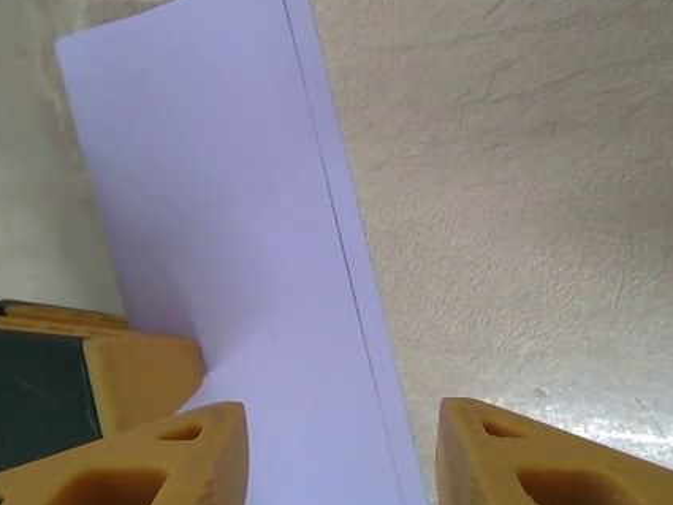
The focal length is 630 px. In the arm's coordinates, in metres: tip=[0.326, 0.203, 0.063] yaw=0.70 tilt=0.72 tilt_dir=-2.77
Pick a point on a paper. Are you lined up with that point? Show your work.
Paper: at (201, 97)
Going straight down, the gripper lands at: (502, 315)
Offset right in the picture ≈ -0.096 m
Offset up in the picture ≈ 0.041 m
Picture right, in the arm's axes = (cos(yaw), sin(yaw)) = (cos(0.70), sin(0.70)) = (0.765, 0.644)
Picture up, in the arm's axes = (-sin(yaw), cos(yaw)) = (-0.644, 0.765)
Move = offset right · picture right + offset up · picture up = -0.096 · (0.765, 0.644) + 0.041 · (-0.644, 0.765) = (-0.100, -0.030) m
Target = tip + move = (0.326, 0.203) + (-0.100, -0.030) = (0.226, 0.173) m
Distance to move = √((-0.100)² + (-0.030)²) = 0.104 m
Lined up (within 0.02 m)? 0.104 ≥ 0.02, so no
